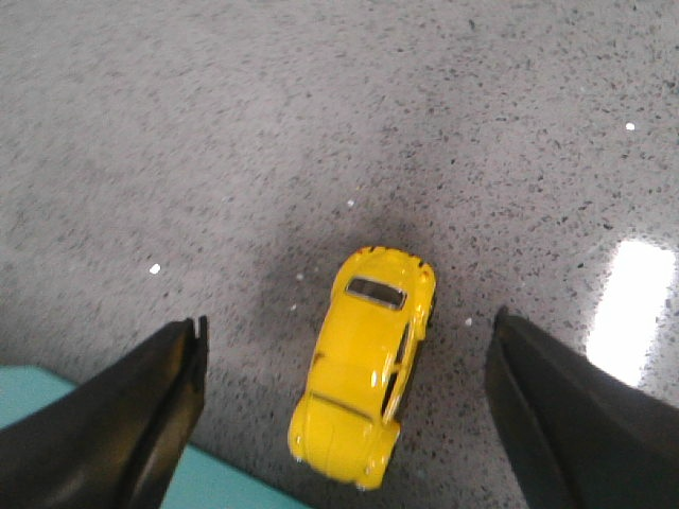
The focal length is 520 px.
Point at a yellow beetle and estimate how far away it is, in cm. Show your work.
Pixel: (345, 429)
Endpoints: (329, 476), (400, 251)
Size in the image = sqrt((400 - 329)^2 + (476 - 251)^2) = 236 px
True size ≈ 10.3 cm
Distance from the camera = focal length * true size / size in the image = 520 * 10.3 / 236 = 22.7 cm
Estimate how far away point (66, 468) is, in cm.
6.4
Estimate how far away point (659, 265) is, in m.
0.23
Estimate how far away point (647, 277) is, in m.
0.23
